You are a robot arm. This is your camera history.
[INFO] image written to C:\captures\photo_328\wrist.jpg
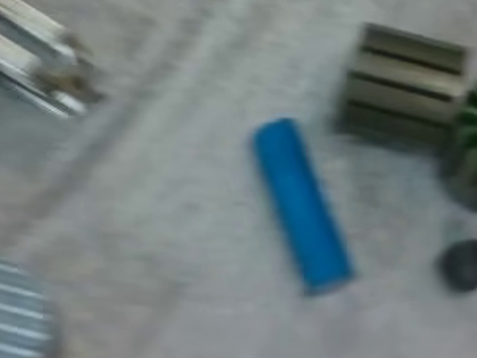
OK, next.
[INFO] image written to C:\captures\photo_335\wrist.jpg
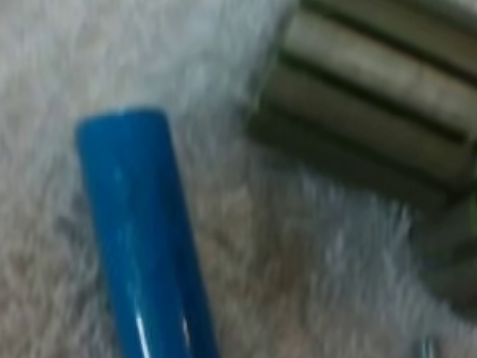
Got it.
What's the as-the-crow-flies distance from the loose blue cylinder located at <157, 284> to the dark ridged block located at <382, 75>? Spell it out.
Six centimetres.

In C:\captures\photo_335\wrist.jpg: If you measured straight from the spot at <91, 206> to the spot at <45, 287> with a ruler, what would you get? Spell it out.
Two centimetres.

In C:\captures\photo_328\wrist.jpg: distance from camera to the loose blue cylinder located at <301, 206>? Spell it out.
Thirty-four centimetres.

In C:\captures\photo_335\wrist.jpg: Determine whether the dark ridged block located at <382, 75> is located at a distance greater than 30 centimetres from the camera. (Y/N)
N.

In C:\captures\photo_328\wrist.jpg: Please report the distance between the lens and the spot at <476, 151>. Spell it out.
Thirty-two centimetres.

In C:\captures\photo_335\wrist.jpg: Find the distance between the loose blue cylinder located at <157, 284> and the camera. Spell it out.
Eighteen centimetres.

